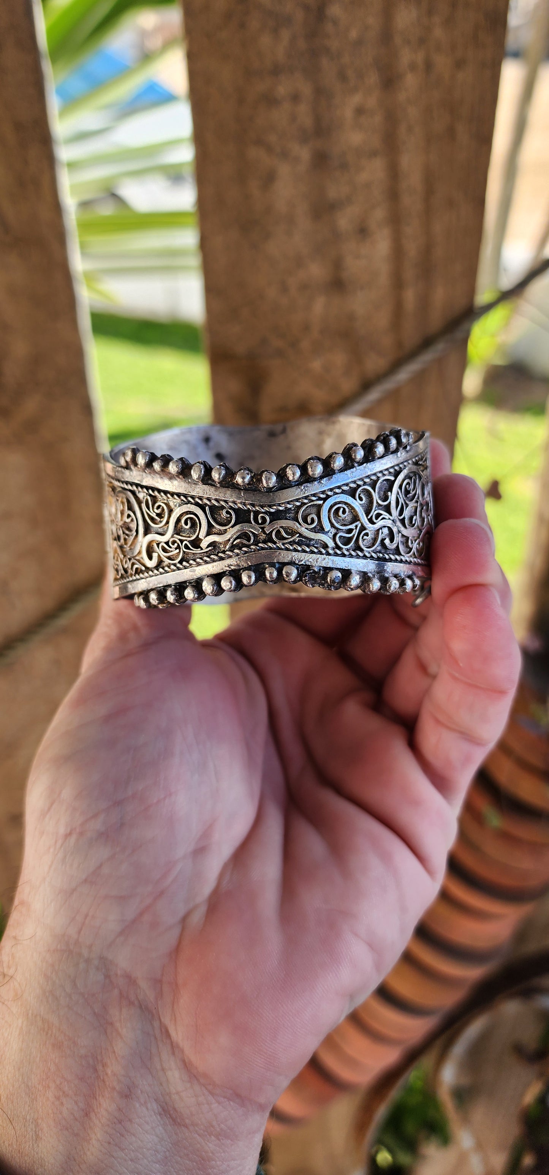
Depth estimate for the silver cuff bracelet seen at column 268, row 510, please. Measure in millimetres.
Estimated at 175 mm.

